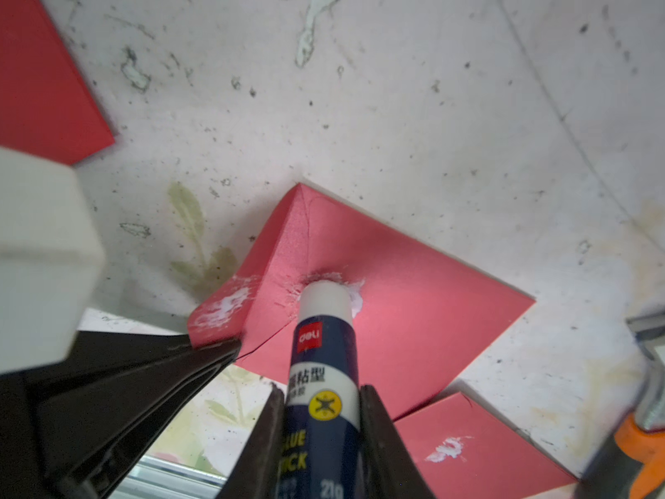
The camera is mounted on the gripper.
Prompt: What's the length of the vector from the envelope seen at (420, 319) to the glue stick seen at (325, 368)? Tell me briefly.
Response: I get 0.06 metres.

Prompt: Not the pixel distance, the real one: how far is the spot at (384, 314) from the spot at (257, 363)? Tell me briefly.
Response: Looks like 0.08 metres.

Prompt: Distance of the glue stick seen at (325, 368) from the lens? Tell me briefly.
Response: Around 0.09 metres.

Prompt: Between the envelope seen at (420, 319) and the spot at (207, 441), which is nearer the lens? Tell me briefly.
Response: Pretty sure it's the envelope seen at (420, 319).

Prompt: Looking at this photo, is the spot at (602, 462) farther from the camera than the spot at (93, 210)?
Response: Yes.

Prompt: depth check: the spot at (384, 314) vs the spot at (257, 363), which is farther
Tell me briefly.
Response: Farther: the spot at (257, 363)

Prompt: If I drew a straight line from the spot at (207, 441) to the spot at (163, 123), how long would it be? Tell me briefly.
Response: 0.21 metres

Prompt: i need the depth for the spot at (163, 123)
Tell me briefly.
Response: The camera is 0.10 metres from the spot at (163, 123).

